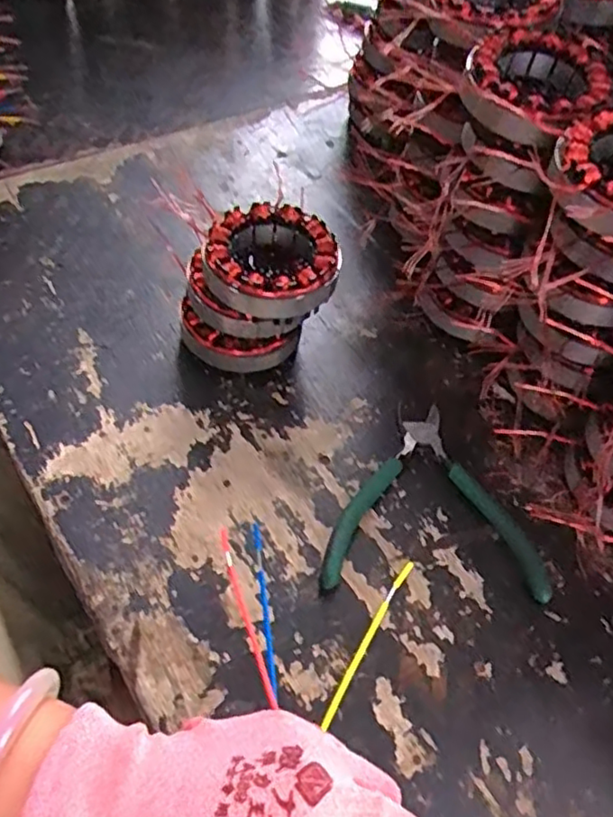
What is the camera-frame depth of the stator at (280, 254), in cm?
41.9
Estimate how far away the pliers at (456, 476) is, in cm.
41.3
